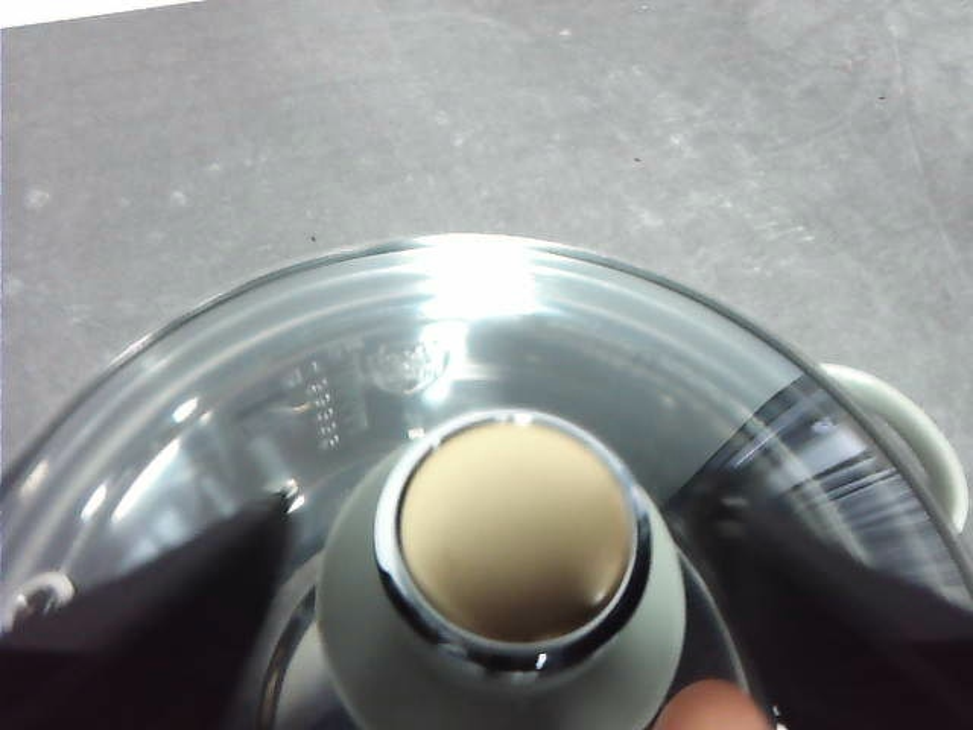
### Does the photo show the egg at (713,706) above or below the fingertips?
below

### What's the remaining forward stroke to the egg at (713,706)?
about 5.0 centimetres

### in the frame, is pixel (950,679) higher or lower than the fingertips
lower

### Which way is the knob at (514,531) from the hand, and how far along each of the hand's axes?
0.2 centimetres right, 0.9 centimetres up, 1.3 centimetres back

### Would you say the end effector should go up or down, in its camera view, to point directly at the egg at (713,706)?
down

